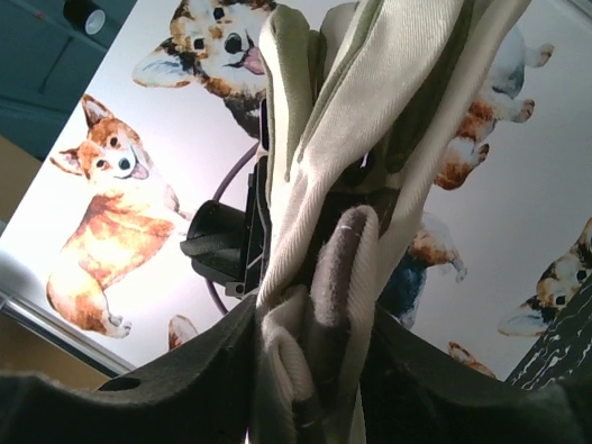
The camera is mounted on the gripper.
Out of the surface at 133,139 and the surface at 306,217, which one is the farther away?
=> the surface at 133,139
I'd like the distance from the camera to the surface at 162,184. Answer in inches.
=> The camera is 32.5 inches from the surface at 162,184.
What is the distance between the camera and the surface at 224,15? Answer in inches.
=> About 31.1 inches.
I want to know how far the surface at 362,229 is from the camera. Answer in inches.
=> The surface at 362,229 sits about 4.3 inches away.
